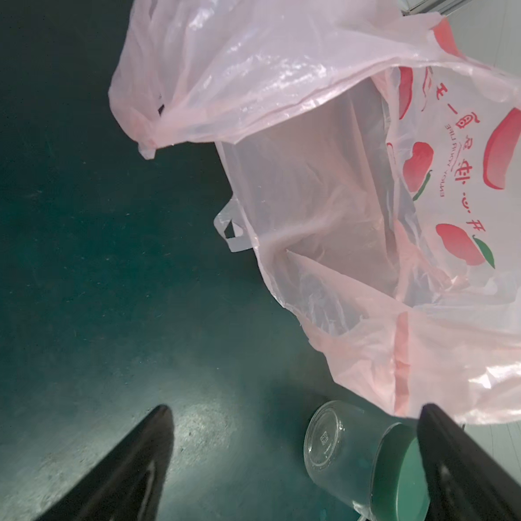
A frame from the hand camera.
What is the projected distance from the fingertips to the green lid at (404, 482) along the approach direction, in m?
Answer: Approximately 0.087 metres.
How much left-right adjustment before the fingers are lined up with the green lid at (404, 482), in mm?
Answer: That's 96 millimetres to the right.
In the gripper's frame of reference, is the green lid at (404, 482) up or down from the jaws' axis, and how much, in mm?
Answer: Shift 191 millimetres down.
